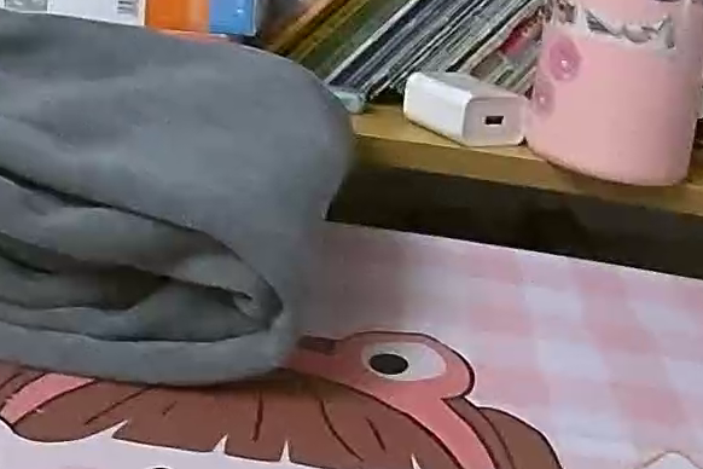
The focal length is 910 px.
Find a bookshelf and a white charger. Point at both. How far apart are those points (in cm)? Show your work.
Bookshelf: pixel (378, 139), depth ≈ 42.1 cm
White charger: pixel (469, 110), depth ≈ 40.4 cm
Gap across the image ≈ 4.3 cm
Depth gap = 42.1 - 40.4 = 1.7 cm
Distance = √(gap across the image² + depth gap²) = √(4.3² + 1.7²) = 4.6 cm
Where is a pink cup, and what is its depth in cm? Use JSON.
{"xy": [633, 5], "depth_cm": 34.8}
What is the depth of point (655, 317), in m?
0.35
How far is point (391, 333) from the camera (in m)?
0.32
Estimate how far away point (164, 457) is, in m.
0.25
